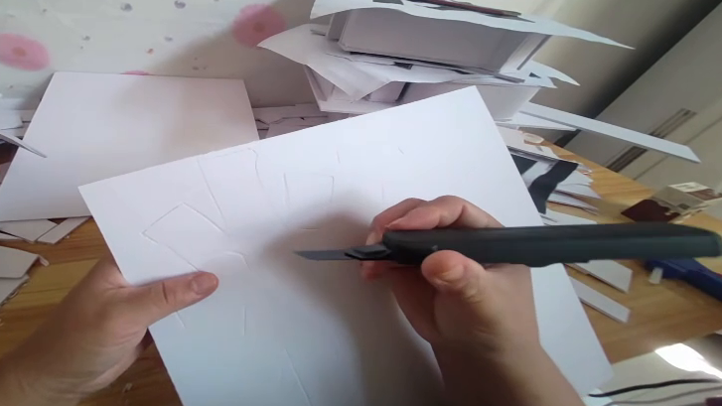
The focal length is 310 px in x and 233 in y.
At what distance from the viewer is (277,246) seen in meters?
0.207

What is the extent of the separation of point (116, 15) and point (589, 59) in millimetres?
1044

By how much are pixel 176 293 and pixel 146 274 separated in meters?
0.026

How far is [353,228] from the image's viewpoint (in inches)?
9.22

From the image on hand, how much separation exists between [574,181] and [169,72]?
73.8cm

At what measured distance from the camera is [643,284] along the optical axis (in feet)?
1.649

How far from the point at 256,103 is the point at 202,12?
230mm

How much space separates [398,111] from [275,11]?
16.13 inches

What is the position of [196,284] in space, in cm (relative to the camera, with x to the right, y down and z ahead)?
(-9.2, 6.2, 17.3)

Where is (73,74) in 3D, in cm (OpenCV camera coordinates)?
(-46.1, -26.8, 35.8)

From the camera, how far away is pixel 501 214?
0.298m

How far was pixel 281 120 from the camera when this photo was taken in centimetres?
54.7

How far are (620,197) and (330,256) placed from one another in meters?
0.687

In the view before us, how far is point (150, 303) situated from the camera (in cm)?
15.5

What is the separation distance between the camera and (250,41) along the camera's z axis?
449 millimetres

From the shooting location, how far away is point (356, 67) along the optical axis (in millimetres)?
315

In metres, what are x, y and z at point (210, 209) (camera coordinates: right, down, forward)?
(-0.091, 0.007, 0.179)

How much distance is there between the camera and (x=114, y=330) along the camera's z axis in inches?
5.73
